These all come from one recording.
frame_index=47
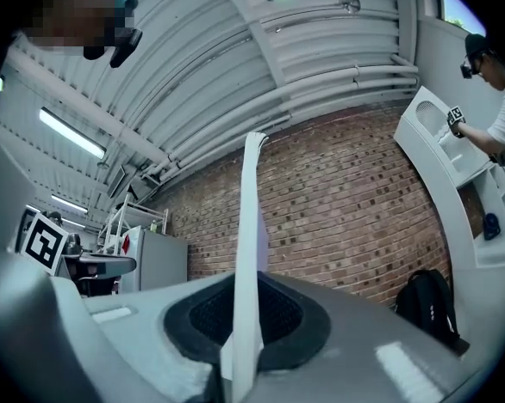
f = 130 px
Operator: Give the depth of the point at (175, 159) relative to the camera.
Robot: 1.52 meters.
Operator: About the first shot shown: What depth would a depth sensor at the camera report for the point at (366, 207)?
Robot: 0.77 meters.
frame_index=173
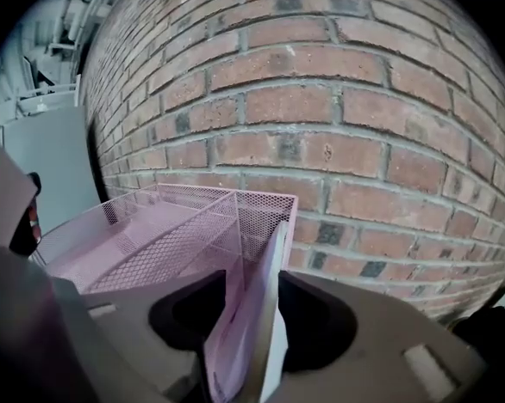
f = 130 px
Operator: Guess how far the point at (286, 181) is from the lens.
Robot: 0.18 meters.
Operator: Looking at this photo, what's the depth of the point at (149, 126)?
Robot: 0.23 meters.
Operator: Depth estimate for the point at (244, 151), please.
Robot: 0.18 meters.
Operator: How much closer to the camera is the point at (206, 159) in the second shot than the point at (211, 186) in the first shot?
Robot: 1.33 meters.
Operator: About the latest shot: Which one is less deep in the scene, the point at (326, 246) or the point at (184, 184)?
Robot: The point at (326, 246).
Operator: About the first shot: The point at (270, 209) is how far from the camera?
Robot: 1.09 meters.
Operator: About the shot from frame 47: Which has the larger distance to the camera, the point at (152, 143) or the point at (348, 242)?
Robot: The point at (152, 143).
